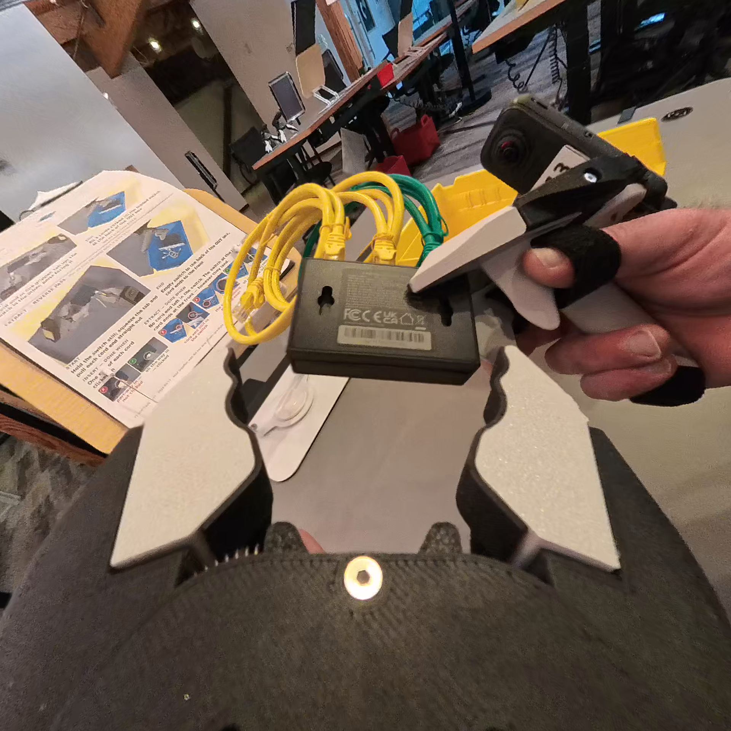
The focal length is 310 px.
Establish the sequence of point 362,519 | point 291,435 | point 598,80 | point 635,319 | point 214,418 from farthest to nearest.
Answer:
1. point 598,80
2. point 291,435
3. point 362,519
4. point 635,319
5. point 214,418

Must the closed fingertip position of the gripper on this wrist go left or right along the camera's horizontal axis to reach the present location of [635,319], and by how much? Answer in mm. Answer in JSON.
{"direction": "right", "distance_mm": 137}

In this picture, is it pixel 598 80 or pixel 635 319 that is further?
pixel 598 80

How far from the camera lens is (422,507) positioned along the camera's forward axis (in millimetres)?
309

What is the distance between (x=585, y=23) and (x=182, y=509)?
2014mm

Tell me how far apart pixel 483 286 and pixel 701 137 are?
54.5 cm

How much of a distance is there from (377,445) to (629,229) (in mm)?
312

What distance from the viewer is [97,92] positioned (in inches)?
135.53

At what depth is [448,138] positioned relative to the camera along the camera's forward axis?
10.548ft

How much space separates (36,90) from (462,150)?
431.5cm

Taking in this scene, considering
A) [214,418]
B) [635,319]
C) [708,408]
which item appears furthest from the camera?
[708,408]

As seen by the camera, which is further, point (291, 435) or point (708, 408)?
point (291, 435)

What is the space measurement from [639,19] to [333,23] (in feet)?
10.826

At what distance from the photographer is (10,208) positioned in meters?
3.078

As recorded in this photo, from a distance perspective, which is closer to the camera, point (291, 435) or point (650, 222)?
point (650, 222)

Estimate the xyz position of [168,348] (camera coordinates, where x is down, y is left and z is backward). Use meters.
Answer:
(-0.020, 0.238, -0.369)

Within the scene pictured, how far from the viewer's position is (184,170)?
4.963 meters

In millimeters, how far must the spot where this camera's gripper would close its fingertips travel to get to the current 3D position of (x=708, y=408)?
294

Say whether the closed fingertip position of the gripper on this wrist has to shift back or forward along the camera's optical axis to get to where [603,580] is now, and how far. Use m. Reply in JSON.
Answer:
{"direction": "back", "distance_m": 0.090}

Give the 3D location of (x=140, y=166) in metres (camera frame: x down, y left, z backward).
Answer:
(-2.452, 2.766, -3.774)

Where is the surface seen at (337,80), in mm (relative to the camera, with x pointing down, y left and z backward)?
(-3262, 316, -3506)

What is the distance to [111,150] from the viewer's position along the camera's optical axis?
140.64 inches

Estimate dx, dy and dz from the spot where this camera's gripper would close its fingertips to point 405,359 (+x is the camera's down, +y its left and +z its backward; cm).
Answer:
(0.8, -1.7, 1.3)

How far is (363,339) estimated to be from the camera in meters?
0.132

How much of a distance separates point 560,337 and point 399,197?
13.0cm

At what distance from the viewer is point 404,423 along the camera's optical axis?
383 mm

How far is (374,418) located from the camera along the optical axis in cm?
41.2
